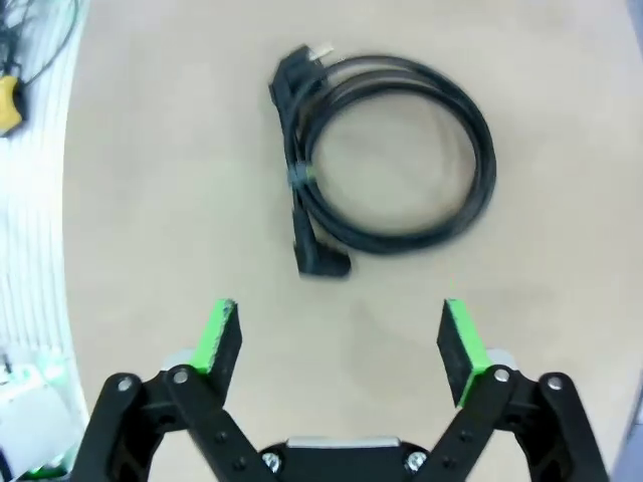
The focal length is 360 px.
Of pixel (588, 257) and pixel (559, 392), the shallower in depth is pixel (559, 392).
The vector from pixel (336, 30) to pixel (559, 392) has a length of 28.4 cm.
The depth of pixel (105, 159) is 27.3 cm.
Looking through the camera, pixel (418, 284) is about 27.2 cm away.
The vector from pixel (588, 257) to pixel (495, 283) has a length of 10.1 cm.
The camera depth at pixel (495, 283) is 26.9 cm.
Between pixel (192, 174) and pixel (105, 159), the distance is 9.0 cm.
